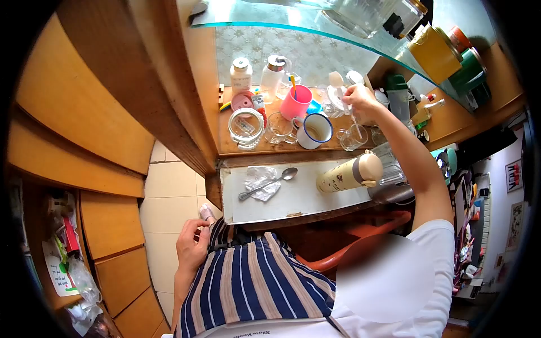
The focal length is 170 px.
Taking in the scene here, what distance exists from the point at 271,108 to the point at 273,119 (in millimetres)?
43

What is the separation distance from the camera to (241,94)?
47.9 cm

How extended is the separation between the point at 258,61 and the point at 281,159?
0.959 feet

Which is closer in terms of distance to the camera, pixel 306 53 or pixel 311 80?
pixel 306 53

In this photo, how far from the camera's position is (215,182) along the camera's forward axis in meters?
0.455

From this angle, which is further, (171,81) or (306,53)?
(306,53)

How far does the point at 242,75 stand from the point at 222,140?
187 millimetres

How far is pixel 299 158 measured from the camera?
508mm

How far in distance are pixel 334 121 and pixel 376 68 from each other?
0.795 feet

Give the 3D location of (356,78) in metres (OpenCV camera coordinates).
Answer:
(0.278, -0.270, 0.461)

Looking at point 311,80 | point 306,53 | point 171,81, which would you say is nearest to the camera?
point 171,81

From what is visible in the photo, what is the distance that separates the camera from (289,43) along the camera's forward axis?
0.368 m

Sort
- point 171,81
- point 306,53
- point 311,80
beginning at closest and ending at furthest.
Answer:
point 171,81 → point 306,53 → point 311,80

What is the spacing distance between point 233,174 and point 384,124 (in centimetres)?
39.2

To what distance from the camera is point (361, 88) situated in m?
0.365

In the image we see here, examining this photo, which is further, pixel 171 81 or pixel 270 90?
pixel 270 90

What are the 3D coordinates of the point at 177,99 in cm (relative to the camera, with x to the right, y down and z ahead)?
(-9.0, -6.1, 14.3)

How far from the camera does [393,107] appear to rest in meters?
0.477

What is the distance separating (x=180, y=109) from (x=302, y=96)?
36.7cm

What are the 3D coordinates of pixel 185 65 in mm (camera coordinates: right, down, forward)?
(-81, -93, 132)

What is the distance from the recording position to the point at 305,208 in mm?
476

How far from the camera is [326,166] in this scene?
1.684 ft

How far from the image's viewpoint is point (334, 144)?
52.1 cm
